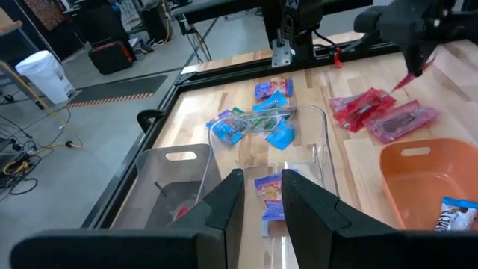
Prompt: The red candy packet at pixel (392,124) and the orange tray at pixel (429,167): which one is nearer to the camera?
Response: The orange tray is nearer.

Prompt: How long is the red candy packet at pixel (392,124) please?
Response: around 11.0 centimeters

